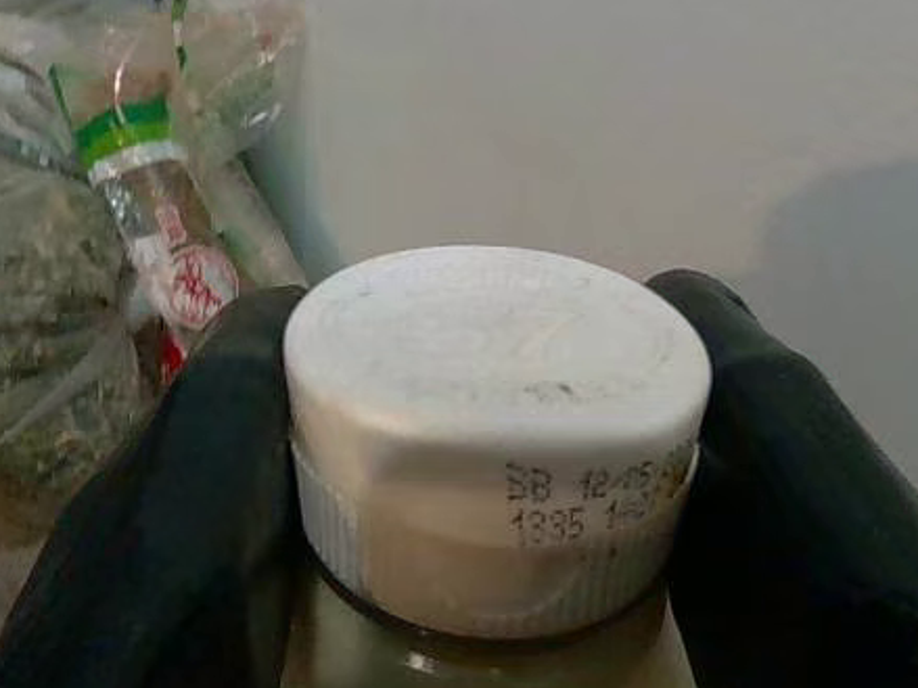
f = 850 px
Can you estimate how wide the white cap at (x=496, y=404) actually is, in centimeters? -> My estimate is 3.1 centimeters.
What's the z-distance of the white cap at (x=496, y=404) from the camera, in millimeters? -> The depth is 62 millimeters.
